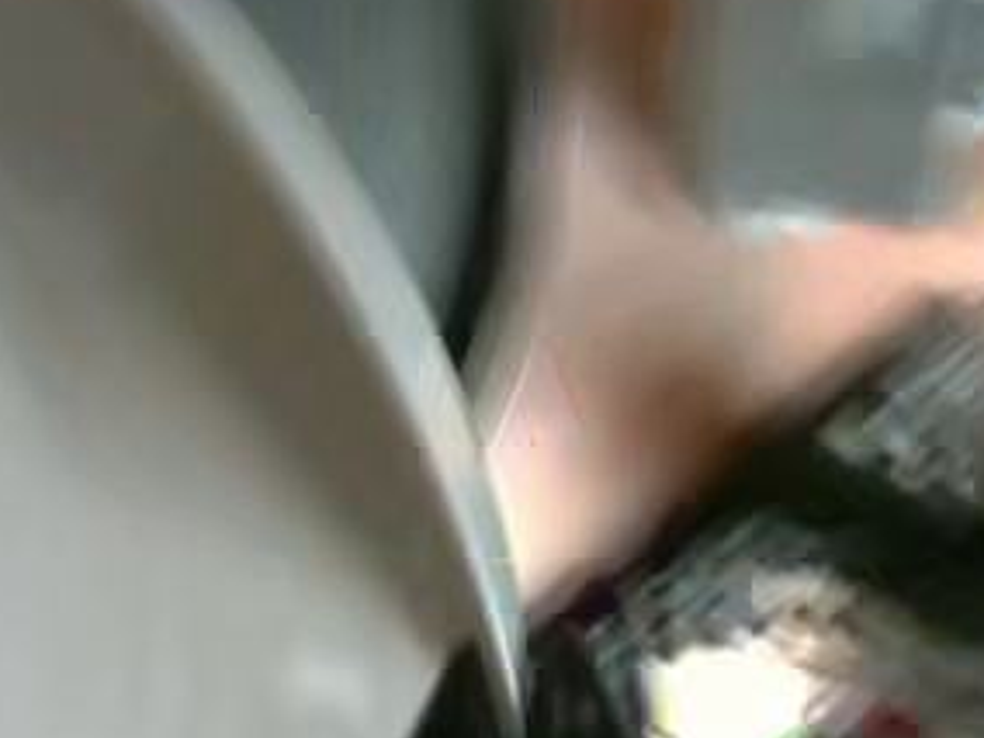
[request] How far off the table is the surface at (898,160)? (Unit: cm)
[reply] 7.9
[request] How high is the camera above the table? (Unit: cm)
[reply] 23.8
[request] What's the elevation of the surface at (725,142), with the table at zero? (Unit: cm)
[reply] 1.7
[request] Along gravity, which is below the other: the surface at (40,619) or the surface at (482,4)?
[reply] surface at (482,4)
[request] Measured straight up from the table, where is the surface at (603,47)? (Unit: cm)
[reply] 0.0
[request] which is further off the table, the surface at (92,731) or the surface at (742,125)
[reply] surface at (92,731)
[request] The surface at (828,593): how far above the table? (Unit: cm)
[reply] 5.4
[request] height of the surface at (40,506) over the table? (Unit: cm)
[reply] 12.8
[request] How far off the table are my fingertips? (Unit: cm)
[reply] 18.9
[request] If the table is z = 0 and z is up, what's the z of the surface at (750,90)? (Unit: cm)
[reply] 2.4
